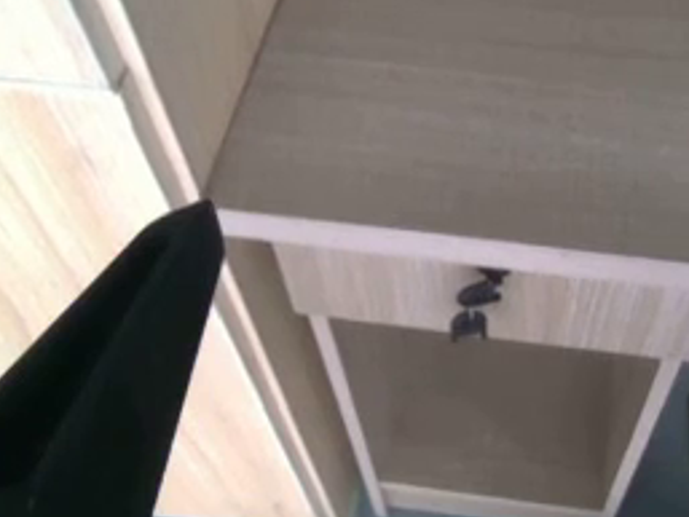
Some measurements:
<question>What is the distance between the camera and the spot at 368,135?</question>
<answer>around 53.5 centimetres</answer>
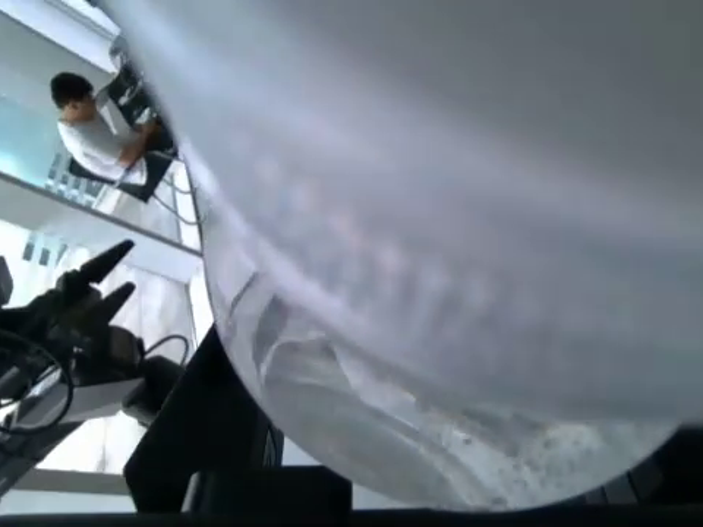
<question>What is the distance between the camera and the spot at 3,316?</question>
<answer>around 52.1 centimetres</answer>
